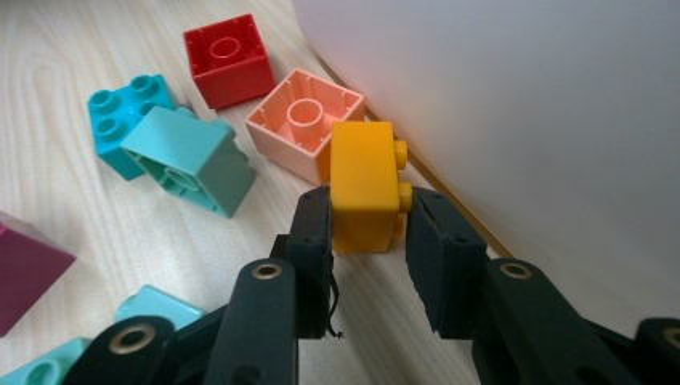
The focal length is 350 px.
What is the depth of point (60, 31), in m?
0.197
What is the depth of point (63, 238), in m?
0.132
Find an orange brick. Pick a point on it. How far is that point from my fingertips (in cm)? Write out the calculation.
Where the fingertips would meet: pixel (366, 212), depth ~ 11.2 cm
Orange brick: pixel (364, 186), depth ~ 8.7 cm
Ahead = object depth - fingertip depth = 8.7 - 11.2 = -2.5 cm
Right of the fingertips ~ -0.2 cm
Down from the fingertips ~ -0.8 cm
Total distance = sqrt(ahead**2 + right**2 + down**2) = sqrt((-2.5)**2 + (-0.2)**2 + (-0.8)**2) = 2.6 cm
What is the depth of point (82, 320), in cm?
11.6
